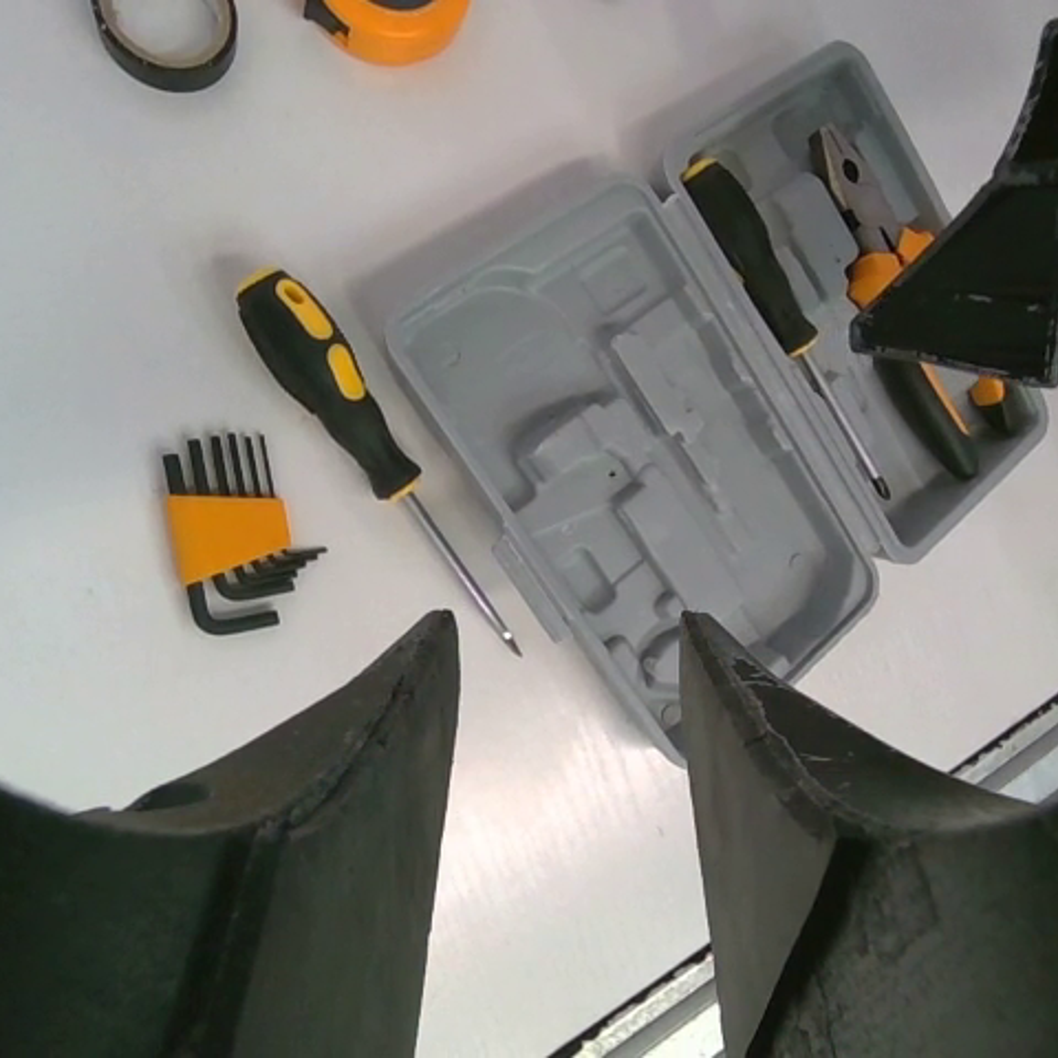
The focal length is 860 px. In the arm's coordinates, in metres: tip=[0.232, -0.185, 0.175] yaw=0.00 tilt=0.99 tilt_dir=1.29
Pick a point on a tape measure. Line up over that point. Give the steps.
Tape measure: pixel (375, 38)
Spot straight below the gripper: (392, 608)
Error right in the image ≈ -0.011 m
Error up in the image ≈ 0.195 m
Image right, in the arm's axes = (cos(yaw), sin(yaw)) = (cos(0.00), sin(0.00)) = (1.000, 0.000)
Image up, in the arm's axes = (-sin(yaw), cos(yaw)) = (0.000, 1.000)
Move = error right · image right + error up · image up = -0.011 · (1.000, 0.000) + 0.195 · (0.000, 1.000) = (-0.011, 0.195) m
Goal = tip + move = (0.232, -0.185) + (-0.011, 0.195) = (0.221, 0.010) m
Length of the move = √((-0.011)² + 0.195²) = 0.195 m
Lined up to begin with (within 0.02 m)? 0.195 ≥ 0.02, so no
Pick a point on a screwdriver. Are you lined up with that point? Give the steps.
Screwdriver: pixel (292, 329)
Spot straight below the gripper: (392, 608)
Error right in the image ≈ -0.037 m
Error up in the image ≈ 0.089 m
Image right, in the arm's axes = (cos(yaw), sin(yaw)) = (cos(0.00), sin(0.00)) = (1.000, 0.000)
Image up, in the arm's axes = (-sin(yaw), cos(yaw)) = (0.000, 1.000)
Move = error right · image right + error up · image up = -0.037 · (1.000, 0.000) + 0.089 · (0.000, 1.000) = (-0.037, 0.089) m
Goal = tip + move = (0.232, -0.185) + (-0.037, 0.089) = (0.195, -0.096) m
Length of the move = √((-0.037)² + 0.089²) = 0.096 m
Lined up (within 0.02 m)? 0.096 ≥ 0.02, so no
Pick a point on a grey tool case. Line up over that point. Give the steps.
Grey tool case: pixel (657, 461)
Spot straight below the gripper: (392, 608)
Error right in the image ≈ 0.098 m
Error up in the image ≈ 0.055 m
Image right, in the arm's axes = (cos(yaw), sin(yaw)) = (cos(0.00), sin(0.00)) = (1.000, 0.000)
Image up, in the arm's axes = (-sin(yaw), cos(yaw)) = (0.000, 1.000)
Move = error right · image right + error up · image up = 0.098 · (1.000, 0.000) + 0.055 · (0.000, 1.000) = (0.098, 0.055) m
Goal = tip + move = (0.232, -0.185) + (0.098, 0.055) = (0.330, -0.130) m
Length of the move = √(0.098² + 0.055²) = 0.112 m
Lined up to begin with (within 0.02 m)? 0.112 ≥ 0.02, so no
